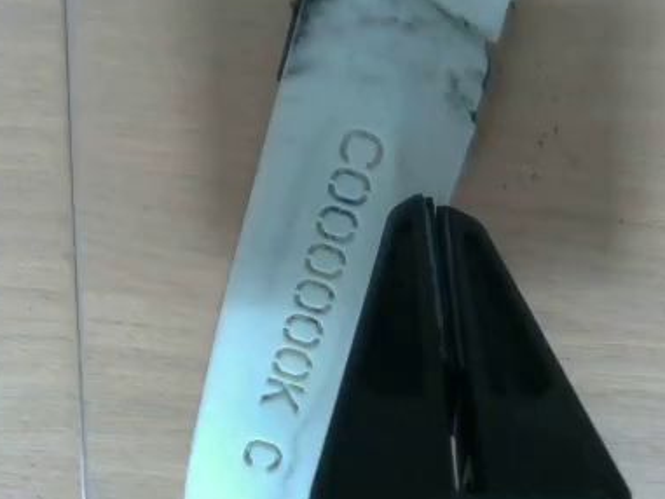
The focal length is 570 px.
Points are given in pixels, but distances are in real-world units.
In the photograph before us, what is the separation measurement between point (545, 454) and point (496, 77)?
0.283 ft

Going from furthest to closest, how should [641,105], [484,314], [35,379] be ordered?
[35,379], [641,105], [484,314]

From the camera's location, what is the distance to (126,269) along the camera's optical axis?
151 millimetres

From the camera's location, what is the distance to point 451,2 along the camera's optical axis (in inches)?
4.55

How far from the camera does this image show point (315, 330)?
0.137 m

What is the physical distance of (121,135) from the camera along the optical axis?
141mm

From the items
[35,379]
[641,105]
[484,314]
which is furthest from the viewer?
[35,379]

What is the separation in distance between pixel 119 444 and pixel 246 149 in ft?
0.301

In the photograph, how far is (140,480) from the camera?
0.552 ft

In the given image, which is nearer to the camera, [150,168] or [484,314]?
[484,314]

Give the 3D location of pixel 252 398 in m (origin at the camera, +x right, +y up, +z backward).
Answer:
(-0.019, -0.037, -0.143)

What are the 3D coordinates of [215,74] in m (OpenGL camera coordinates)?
(-0.027, 0.041, -0.135)

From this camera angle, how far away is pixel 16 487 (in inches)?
6.89

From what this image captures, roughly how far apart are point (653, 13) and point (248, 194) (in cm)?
10.1

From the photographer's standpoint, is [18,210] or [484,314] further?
[18,210]

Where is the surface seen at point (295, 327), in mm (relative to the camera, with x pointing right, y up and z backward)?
(-8, -18, -137)

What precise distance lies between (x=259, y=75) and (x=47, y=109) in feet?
0.172

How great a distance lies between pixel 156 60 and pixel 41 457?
0.117 meters

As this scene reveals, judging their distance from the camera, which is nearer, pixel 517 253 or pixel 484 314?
pixel 484 314

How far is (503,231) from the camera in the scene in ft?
0.439

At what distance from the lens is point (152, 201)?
145 millimetres

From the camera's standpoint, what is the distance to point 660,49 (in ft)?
0.385
